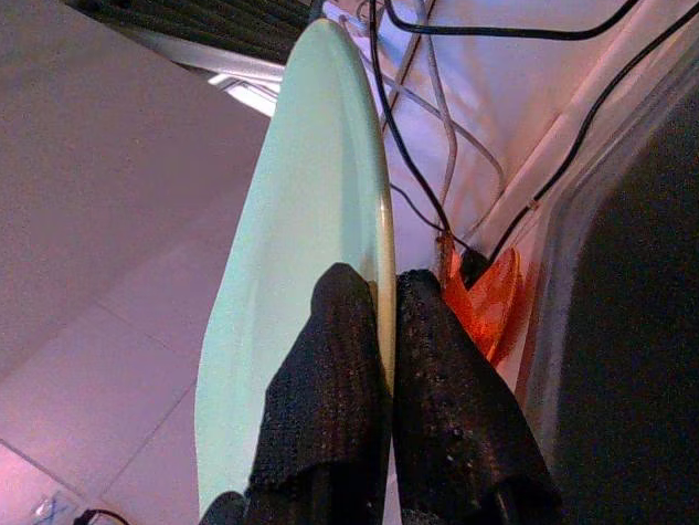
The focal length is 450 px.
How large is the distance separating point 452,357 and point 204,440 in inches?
8.91

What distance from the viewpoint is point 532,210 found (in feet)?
1.544

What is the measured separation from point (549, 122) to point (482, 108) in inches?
2.71

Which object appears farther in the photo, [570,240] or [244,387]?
[570,240]

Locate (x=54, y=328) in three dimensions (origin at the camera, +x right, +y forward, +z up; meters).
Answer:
(-0.590, 0.872, -0.132)

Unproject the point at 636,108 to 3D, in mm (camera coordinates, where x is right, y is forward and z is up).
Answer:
(229, 344, 122)

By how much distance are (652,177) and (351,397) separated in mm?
354

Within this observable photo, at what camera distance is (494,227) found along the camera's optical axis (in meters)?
0.537

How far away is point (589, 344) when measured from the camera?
28.1cm

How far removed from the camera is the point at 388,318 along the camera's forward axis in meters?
0.077

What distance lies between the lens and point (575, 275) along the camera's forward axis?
32.0 centimetres

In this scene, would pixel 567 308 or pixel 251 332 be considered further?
pixel 567 308

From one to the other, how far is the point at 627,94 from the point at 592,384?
0.868 ft

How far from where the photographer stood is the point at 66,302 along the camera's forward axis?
90.3 cm

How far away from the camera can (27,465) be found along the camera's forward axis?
74.2cm

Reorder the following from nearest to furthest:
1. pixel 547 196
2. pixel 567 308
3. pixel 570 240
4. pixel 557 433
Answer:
pixel 557 433, pixel 567 308, pixel 570 240, pixel 547 196

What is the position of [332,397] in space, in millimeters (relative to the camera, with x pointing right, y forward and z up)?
(-2, 62, -19)

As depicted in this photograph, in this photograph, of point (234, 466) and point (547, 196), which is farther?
point (547, 196)

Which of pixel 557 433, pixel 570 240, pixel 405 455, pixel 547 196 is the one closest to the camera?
pixel 405 455

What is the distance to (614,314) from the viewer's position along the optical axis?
0.295 metres

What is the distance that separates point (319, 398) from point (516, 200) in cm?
49.0

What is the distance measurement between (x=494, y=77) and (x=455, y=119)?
0.188 ft

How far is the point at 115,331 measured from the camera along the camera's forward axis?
2.949 feet
